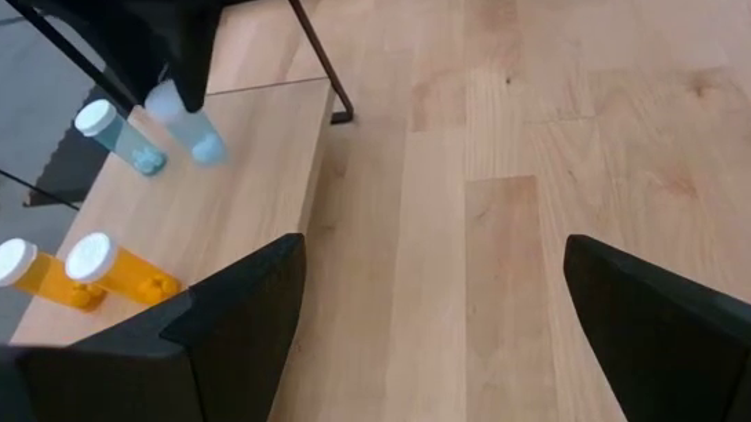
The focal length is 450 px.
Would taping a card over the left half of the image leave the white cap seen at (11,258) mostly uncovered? no
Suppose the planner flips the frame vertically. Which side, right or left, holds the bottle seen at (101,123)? left
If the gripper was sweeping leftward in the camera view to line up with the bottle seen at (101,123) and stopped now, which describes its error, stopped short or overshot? stopped short
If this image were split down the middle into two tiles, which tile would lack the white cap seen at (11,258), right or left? right
